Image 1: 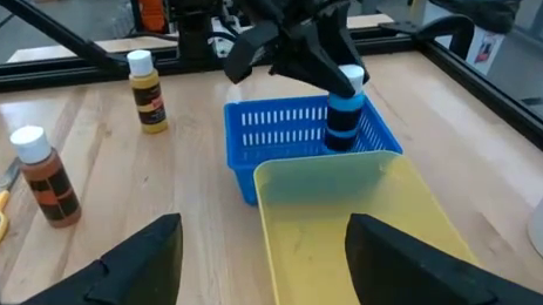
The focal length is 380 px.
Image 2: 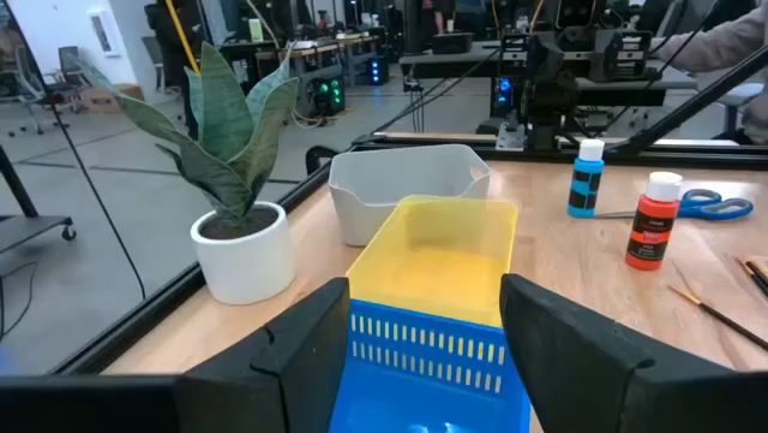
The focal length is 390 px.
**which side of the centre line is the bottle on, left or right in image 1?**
Left

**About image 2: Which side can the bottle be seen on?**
Right

